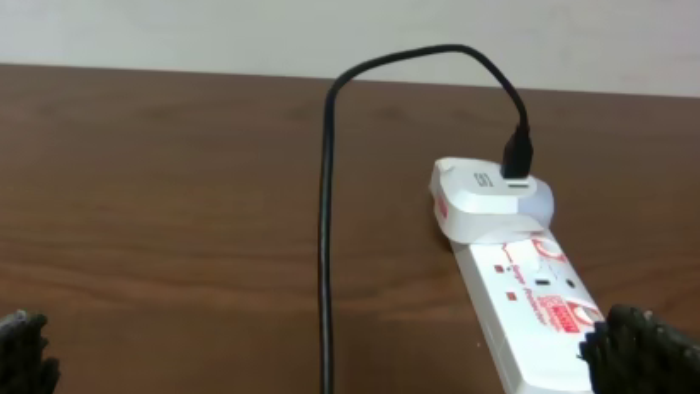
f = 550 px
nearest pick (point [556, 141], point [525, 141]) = point [525, 141]
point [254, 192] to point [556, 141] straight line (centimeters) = 29.5
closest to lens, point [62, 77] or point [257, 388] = point [257, 388]
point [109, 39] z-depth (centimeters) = 56.7
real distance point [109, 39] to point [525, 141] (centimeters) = 44.8
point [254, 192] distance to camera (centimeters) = 42.1
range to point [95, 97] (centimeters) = 52.9
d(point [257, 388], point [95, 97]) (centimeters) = 37.7
